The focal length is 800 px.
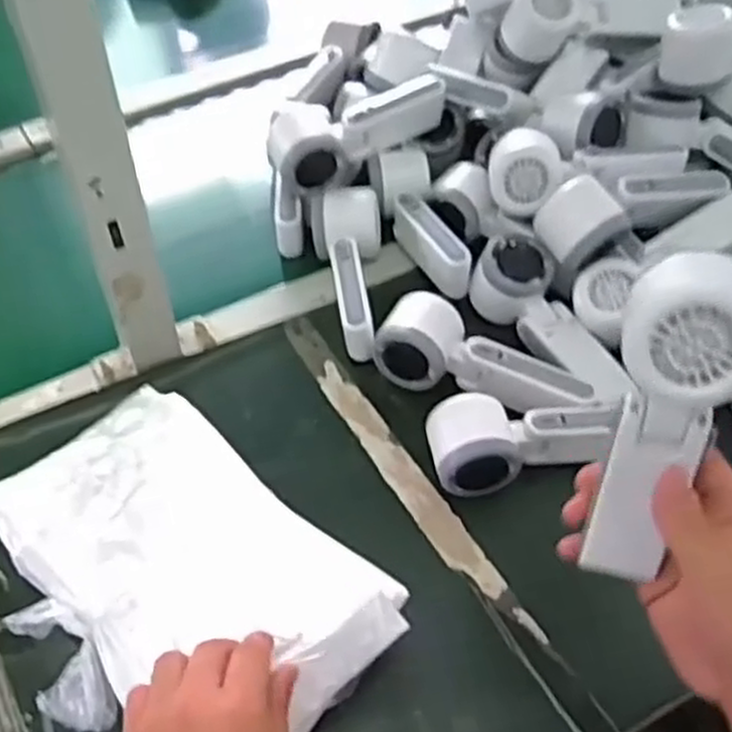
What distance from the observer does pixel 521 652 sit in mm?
510

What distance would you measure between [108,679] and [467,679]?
8.90 inches

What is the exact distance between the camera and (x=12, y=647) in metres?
0.484

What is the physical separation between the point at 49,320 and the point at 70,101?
57.4 cm

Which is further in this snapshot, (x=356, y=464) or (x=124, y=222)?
(x=356, y=464)

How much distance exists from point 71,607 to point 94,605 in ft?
0.043

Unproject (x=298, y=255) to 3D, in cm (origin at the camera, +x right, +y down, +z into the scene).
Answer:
(-6.4, -9.3, 73.9)

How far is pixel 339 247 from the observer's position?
0.682m

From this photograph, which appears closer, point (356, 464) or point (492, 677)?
point (492, 677)

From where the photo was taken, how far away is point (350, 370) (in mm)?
655

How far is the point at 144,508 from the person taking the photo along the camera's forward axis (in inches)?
19.86

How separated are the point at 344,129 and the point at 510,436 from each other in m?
0.321

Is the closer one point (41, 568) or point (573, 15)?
point (41, 568)

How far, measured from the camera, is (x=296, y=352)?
2.171 feet

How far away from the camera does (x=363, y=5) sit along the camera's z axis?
1946mm

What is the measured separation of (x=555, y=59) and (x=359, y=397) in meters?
0.380

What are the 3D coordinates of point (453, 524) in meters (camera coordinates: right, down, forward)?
(0.060, 0.117, 0.568)

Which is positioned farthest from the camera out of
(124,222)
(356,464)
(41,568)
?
(356,464)

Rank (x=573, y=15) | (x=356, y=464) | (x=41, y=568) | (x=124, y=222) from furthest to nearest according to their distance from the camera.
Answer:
(x=573, y=15) → (x=356, y=464) → (x=124, y=222) → (x=41, y=568)

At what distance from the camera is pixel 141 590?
1.507ft

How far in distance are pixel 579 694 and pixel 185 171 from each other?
631 millimetres

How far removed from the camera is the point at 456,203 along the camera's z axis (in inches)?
28.75

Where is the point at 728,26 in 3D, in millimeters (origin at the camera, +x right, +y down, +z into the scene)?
(295, -272, 727)
